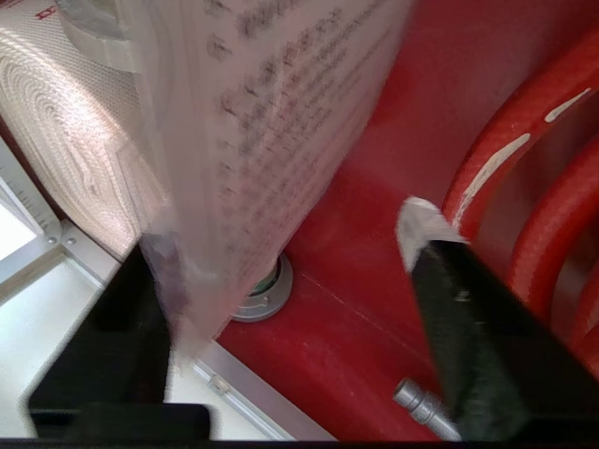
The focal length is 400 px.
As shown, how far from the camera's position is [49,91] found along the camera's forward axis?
262mm

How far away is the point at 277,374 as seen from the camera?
0.459m

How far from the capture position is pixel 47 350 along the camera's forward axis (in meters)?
0.413

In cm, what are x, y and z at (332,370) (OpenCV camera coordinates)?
(3.7, 17.0, 47.0)

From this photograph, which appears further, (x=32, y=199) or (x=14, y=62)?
(x=32, y=199)

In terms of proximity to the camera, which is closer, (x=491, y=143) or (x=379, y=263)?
(x=491, y=143)

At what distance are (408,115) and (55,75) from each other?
228 mm

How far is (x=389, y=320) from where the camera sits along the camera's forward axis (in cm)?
48.4

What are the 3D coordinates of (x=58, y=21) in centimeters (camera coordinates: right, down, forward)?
(-15.0, -12.6, 23.4)

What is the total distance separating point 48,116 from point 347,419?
41.9 cm

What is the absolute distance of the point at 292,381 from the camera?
0.458m

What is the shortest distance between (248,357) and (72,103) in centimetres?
32.9

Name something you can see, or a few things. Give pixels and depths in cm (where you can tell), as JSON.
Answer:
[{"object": "silver nozzle", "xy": [421, 398], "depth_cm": 40.5}, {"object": "card", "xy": [262, 125]}]

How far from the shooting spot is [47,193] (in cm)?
41.6

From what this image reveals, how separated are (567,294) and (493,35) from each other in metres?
0.143

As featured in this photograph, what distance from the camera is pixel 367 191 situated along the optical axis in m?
0.354

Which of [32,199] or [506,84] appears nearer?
[506,84]

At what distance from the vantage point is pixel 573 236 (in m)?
0.182
